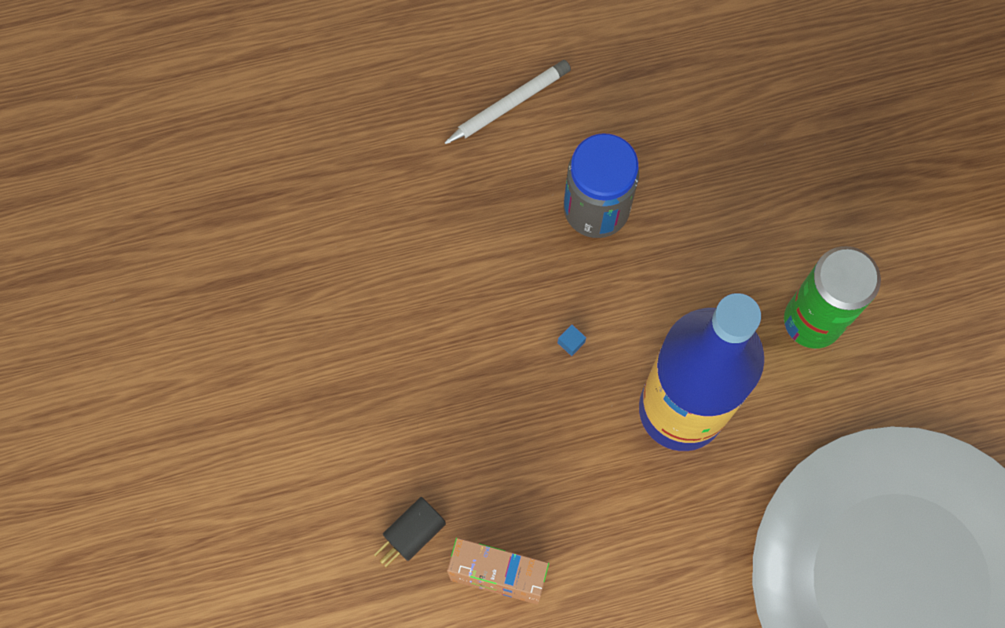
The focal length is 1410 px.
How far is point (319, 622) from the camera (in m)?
1.176
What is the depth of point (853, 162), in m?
1.289
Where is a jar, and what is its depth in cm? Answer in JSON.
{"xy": [601, 185], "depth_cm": 116.6}
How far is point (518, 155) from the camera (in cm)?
129.0
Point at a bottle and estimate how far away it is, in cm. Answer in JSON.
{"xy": [703, 374], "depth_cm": 101.1}
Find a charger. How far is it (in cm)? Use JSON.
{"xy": [411, 531], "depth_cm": 116.7}
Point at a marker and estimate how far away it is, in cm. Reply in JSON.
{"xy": [510, 100], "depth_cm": 129.2}
